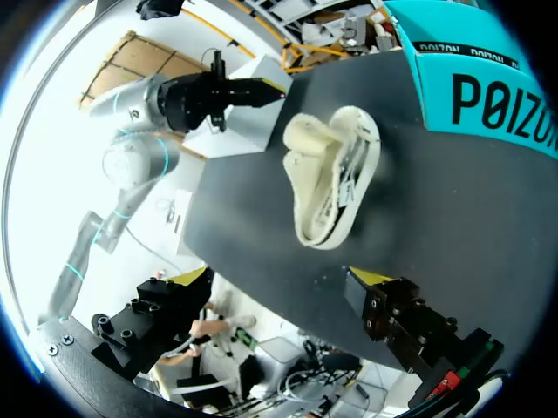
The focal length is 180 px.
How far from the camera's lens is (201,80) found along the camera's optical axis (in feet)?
0.601

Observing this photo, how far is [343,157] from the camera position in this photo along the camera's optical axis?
22.5 centimetres

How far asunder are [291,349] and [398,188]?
3.431 feet

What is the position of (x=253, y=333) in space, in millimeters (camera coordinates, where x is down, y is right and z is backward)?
(1025, -210, -1219)

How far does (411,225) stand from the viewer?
215 millimetres

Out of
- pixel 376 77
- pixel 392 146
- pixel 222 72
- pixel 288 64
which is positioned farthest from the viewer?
pixel 288 64

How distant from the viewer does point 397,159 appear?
9.91 inches

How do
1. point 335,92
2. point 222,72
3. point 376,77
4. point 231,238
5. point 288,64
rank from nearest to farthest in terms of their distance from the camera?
point 222,72, point 376,77, point 335,92, point 231,238, point 288,64

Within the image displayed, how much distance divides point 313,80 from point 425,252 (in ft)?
1.699

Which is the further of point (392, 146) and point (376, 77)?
point (376, 77)

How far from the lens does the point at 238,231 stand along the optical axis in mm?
470

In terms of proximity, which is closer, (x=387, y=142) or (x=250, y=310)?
(x=387, y=142)

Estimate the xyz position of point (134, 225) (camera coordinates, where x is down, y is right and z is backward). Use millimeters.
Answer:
(154, -1207, -1189)

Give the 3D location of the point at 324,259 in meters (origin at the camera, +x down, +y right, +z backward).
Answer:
(0.088, 0.076, -0.296)

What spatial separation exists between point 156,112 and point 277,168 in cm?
29.7

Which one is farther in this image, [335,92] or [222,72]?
[335,92]

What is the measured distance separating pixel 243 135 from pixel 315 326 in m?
0.445

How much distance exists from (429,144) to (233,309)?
5.669 feet

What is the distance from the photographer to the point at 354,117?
0.240 m

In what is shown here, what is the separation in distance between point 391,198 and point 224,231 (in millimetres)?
432

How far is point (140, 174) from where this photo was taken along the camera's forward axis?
0.264 m

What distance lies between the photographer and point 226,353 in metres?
1.333

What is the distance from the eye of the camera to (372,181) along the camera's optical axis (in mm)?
274
